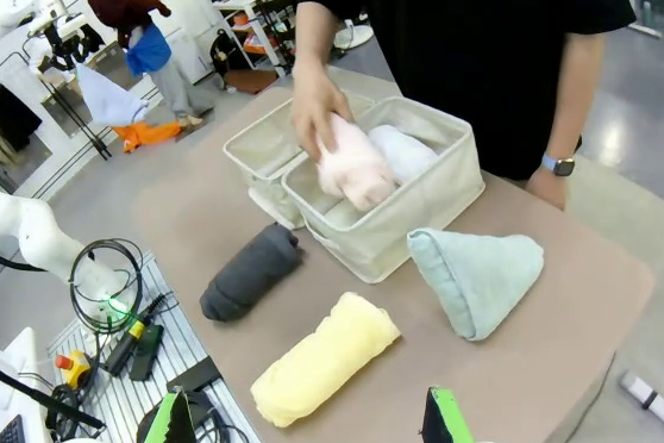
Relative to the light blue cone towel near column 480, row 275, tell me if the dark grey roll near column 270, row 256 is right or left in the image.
Left.
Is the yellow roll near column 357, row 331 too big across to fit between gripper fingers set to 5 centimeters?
Yes.
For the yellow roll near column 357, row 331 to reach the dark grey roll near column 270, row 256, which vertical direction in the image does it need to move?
Up.
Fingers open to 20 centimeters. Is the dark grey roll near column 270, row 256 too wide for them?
No.
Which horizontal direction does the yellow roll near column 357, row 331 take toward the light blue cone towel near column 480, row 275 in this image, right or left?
Right.
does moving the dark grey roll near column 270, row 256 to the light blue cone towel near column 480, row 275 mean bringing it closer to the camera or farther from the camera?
Closer.
